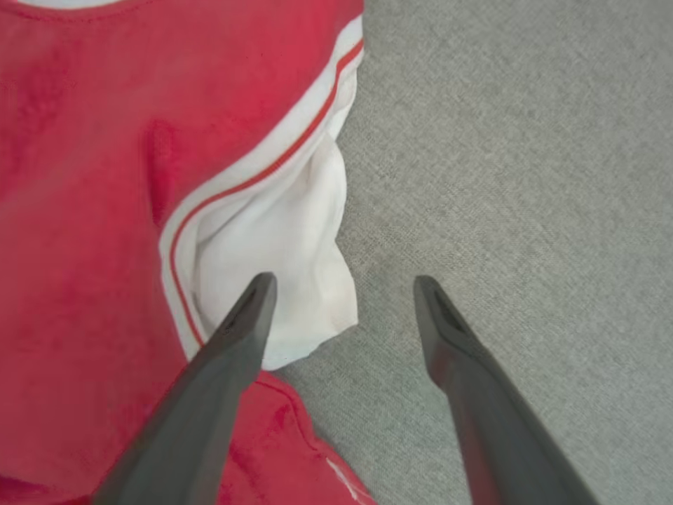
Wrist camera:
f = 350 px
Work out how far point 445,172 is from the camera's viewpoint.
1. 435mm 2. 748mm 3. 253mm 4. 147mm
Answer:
4
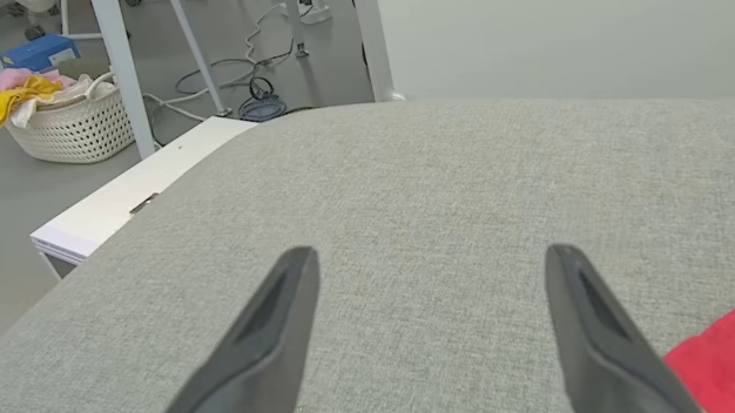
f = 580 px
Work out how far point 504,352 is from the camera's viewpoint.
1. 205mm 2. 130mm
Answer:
1
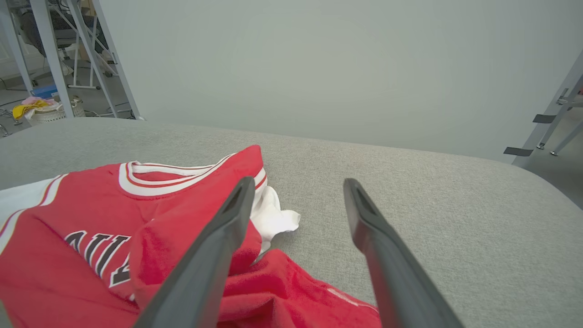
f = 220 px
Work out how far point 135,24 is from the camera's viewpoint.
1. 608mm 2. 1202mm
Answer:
1
